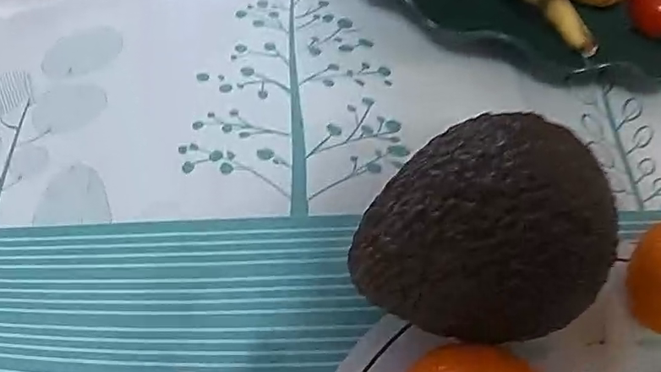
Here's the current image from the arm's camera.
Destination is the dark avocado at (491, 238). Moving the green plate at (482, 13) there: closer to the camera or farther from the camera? closer
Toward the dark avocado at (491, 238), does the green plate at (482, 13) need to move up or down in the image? down
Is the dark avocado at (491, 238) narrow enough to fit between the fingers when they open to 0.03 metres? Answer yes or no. no
